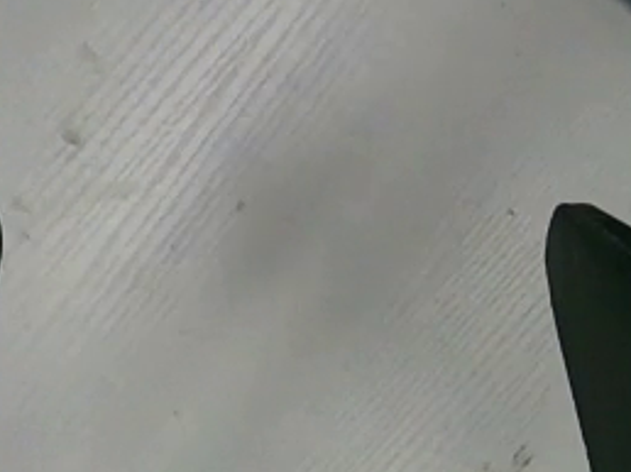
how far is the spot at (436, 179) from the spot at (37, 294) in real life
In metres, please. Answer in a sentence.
Taking depth into account, the spot at (37, 294) and the spot at (436, 179) are 0.144 metres apart.
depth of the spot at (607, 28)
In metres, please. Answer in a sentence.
The distance between the lens and the spot at (607, 28) is 0.321 metres.
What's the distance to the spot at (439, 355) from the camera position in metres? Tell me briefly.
The spot at (439, 355) is at a depth of 0.338 metres.
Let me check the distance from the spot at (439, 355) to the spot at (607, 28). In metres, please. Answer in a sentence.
distance from the spot at (439, 355) to the spot at (607, 28) is roughly 0.126 metres
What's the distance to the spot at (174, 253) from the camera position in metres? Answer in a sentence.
The distance from the camera to the spot at (174, 253) is 0.335 metres.
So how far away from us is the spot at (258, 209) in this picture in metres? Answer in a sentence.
The spot at (258, 209) has a depth from the camera of 0.332 metres.
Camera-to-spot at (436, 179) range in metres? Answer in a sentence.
The distance from the camera to the spot at (436, 179) is 0.330 metres.
